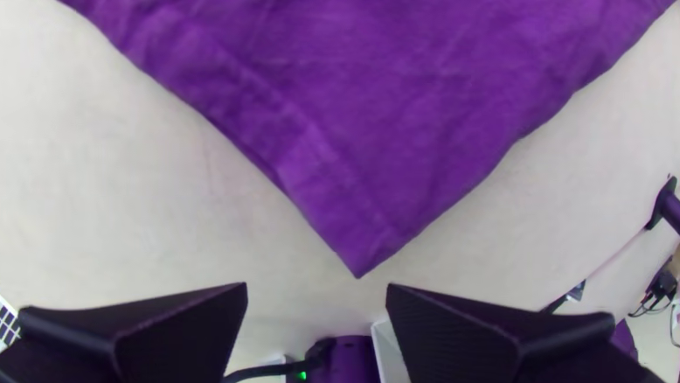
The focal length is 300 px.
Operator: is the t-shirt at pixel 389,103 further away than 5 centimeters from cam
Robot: Yes.
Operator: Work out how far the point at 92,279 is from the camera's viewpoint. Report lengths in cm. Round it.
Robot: Approximately 13 centimeters.
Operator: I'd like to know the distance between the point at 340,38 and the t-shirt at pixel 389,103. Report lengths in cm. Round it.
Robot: Approximately 3 centimeters.
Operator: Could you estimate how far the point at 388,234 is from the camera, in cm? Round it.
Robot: Approximately 11 centimeters.
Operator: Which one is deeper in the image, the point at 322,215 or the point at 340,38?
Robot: The point at 322,215.
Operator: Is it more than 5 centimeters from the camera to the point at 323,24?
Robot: Yes.
